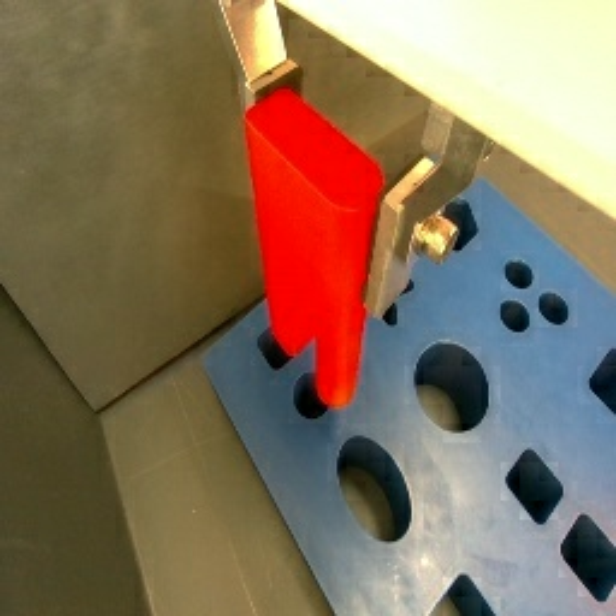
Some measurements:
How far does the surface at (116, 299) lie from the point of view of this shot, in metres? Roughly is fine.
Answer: 0.26 metres
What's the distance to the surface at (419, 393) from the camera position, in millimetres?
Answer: 270 millimetres
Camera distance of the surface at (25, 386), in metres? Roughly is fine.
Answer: 0.22 metres
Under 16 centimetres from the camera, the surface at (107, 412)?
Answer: No
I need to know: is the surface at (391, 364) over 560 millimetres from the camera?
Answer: No
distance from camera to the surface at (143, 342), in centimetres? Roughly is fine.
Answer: 27 centimetres
